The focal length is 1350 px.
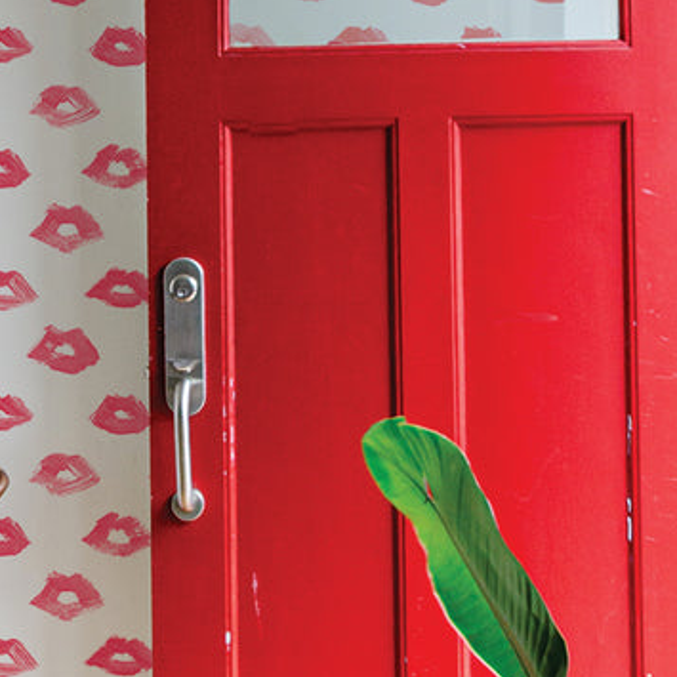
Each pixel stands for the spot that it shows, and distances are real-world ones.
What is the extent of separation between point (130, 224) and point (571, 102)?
2.57 feet

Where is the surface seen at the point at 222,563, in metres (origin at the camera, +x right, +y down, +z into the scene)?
(-0.20, 0.38, 2.28)

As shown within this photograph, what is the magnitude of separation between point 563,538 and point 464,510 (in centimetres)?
113

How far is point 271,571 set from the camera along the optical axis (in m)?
2.31

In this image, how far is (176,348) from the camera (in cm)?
227

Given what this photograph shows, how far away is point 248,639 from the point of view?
2311 mm

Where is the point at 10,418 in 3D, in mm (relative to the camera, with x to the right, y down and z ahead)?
(-585, 144, 2382)

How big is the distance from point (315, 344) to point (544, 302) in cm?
39

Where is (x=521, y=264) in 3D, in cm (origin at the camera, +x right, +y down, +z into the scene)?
(30, -12, 228)

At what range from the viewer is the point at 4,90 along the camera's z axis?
7.73ft

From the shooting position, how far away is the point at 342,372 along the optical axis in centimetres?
229

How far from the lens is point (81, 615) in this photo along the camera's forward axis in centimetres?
240

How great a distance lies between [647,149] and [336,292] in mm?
558

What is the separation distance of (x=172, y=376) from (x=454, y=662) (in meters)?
0.67

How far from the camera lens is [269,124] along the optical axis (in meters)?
2.26

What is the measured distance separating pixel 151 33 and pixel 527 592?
1.36 m

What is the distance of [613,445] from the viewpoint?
228 centimetres

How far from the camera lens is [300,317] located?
2.29 m
